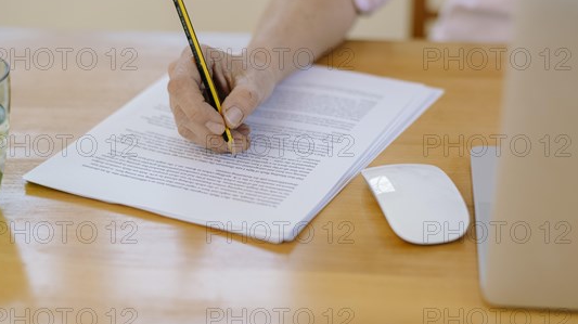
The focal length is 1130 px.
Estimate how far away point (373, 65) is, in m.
1.066
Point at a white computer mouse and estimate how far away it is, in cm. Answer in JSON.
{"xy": [419, 203], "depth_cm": 82.0}
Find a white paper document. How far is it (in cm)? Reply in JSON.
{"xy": [248, 180], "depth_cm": 85.8}
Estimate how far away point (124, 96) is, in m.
1.008
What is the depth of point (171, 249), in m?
0.794
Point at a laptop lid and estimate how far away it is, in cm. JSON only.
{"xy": [568, 154], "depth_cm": 68.9}
